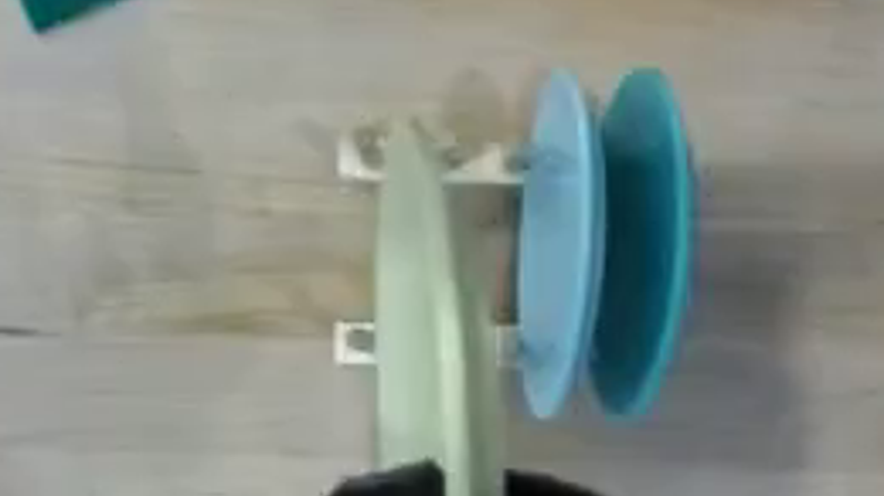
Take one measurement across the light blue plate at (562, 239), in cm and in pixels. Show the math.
Real size ≈ 10.8 cm
Edge pixels: (561, 73), (561, 409)
Size in pixels = 409 − 73 = 336 px
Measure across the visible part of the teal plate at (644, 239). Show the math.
Real size ≈ 10.5 cm
Edge pixels: (636, 414), (655, 71)
Size in pixels = √((655 − 636)² + (414 − 71)²) = 344 px
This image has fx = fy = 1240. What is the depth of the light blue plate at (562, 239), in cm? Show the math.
Depth = focal length × real size / size in pixels = 1240 × 10.8 / 336 = 39.9 cm
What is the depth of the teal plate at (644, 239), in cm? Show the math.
Depth = focal length × real size / size in pixels = 1240 × 10.5 / 344 = 37.8 cm
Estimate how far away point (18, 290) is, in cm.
47.4
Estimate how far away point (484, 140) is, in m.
0.470
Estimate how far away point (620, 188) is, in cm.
40.0
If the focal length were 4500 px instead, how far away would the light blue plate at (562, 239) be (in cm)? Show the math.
Depth = focal length × real size / size in pixels = 4500 × 10.8 / 336 = 144.6 cm
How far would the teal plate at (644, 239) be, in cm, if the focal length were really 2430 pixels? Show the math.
Depth = focal length × real size / size in pixels = 2430 × 10.5 / 344 = 74.2 cm
